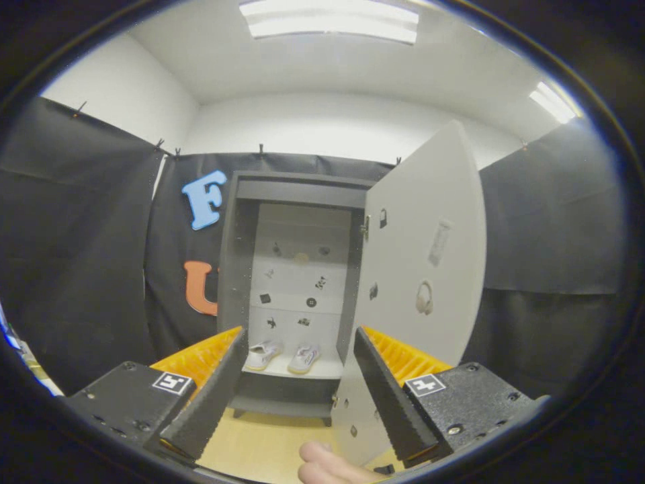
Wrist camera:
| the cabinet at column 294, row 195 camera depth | 53.4 cm |
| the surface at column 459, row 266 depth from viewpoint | 20.2 cm |
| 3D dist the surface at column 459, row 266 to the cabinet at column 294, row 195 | 43.3 cm |
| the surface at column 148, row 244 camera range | 87.0 cm |
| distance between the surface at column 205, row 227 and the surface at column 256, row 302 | 53.0 cm |
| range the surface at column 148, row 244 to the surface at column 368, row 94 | 202.8 cm |
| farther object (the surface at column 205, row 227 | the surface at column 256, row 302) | The surface at column 205, row 227 |
